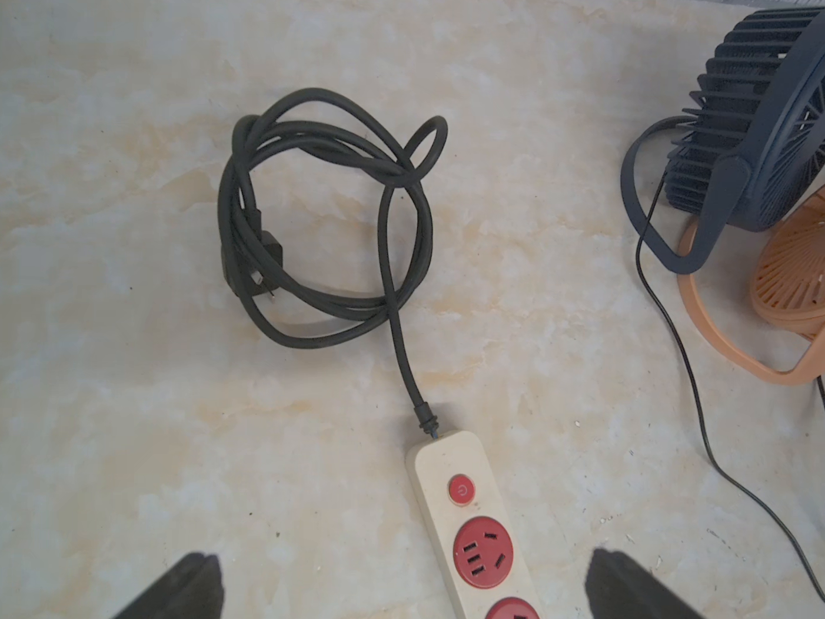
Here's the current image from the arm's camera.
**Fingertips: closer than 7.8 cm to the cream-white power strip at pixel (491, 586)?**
no

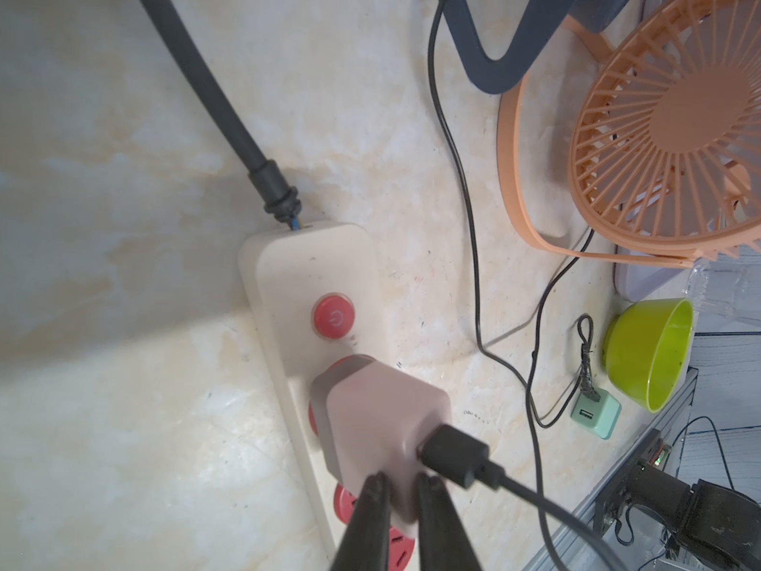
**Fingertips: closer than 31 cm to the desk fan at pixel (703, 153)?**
yes

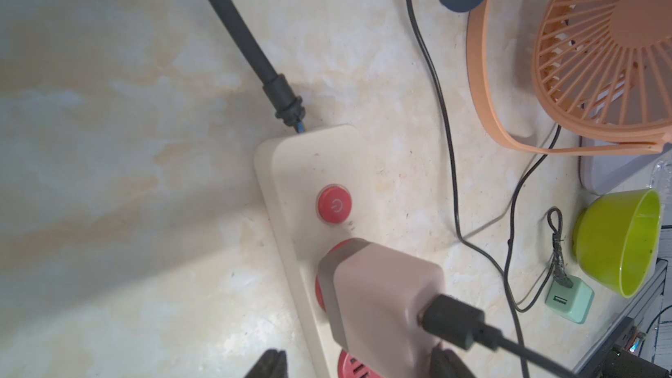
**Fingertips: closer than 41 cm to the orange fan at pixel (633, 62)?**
yes

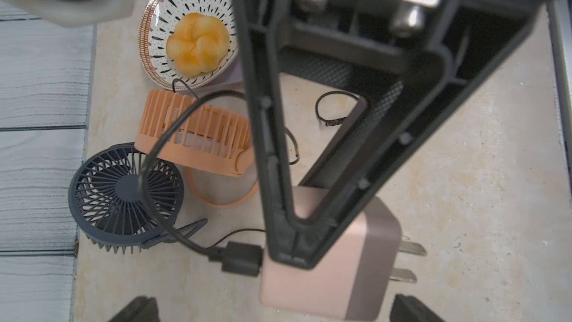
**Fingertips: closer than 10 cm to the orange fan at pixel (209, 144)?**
no

